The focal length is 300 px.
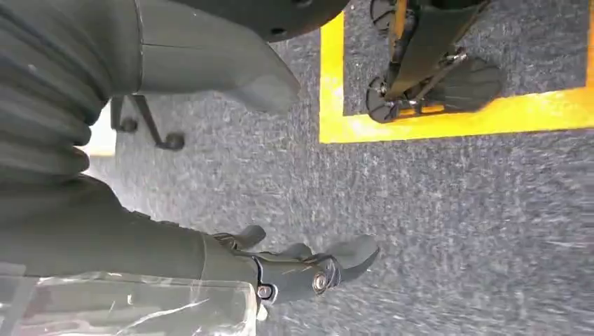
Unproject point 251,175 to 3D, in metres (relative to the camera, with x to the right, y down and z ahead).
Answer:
(-0.132, 0.015, 0.866)

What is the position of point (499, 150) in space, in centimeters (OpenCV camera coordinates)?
(34.8, -3.3, 51.7)

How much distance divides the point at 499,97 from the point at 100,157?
5.186 feet

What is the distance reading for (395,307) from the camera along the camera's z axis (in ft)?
2.024

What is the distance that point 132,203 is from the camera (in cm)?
126.3

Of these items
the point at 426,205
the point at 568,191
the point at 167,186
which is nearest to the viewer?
the point at 568,191

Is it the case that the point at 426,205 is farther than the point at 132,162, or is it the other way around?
the point at 132,162

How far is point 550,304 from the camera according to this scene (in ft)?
1.559

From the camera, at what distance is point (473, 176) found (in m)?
0.540

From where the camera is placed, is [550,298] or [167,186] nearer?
[550,298]

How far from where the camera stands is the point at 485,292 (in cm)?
52.7

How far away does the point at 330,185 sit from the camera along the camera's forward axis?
711mm

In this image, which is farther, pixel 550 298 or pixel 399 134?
pixel 399 134

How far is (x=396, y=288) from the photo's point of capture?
617 millimetres

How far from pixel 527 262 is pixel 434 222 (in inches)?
6.00

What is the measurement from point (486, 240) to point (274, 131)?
538 millimetres

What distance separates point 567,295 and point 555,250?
0.068 m

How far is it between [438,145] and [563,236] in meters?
0.236

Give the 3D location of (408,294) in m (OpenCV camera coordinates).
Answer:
(0.222, 0.249, 0.603)

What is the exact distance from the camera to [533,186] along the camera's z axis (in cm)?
49.0

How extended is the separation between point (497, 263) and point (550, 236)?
9.0 cm

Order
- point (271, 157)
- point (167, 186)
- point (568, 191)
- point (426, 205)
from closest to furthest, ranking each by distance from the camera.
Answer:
1. point (568, 191)
2. point (426, 205)
3. point (271, 157)
4. point (167, 186)

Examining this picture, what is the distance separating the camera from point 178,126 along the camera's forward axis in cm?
107.2
